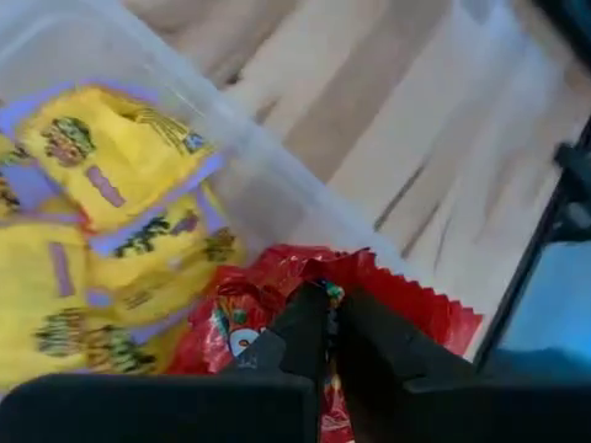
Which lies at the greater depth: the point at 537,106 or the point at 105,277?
The point at 537,106.
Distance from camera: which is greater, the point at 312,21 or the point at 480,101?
The point at 480,101.
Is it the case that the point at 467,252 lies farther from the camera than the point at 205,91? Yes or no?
Yes.
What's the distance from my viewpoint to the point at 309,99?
Roughly 31.5 cm.
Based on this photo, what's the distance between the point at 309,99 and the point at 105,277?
Roughly 20.0 cm.
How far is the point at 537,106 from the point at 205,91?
Roughly 35.9 cm.
